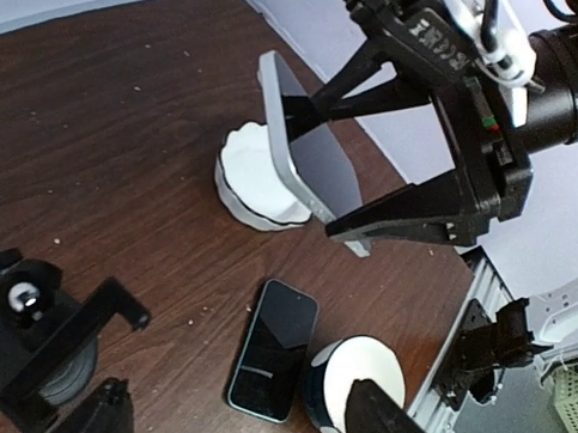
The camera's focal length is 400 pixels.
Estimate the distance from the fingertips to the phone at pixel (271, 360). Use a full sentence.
The straight-line distance between the gripper tips and the phone at pixel (271, 360) is 320 mm.
